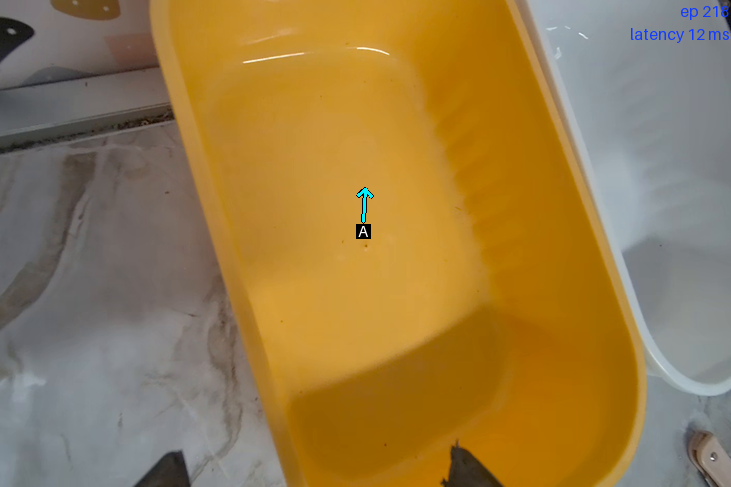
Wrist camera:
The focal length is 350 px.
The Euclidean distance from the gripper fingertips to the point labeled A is 14 centimeters.
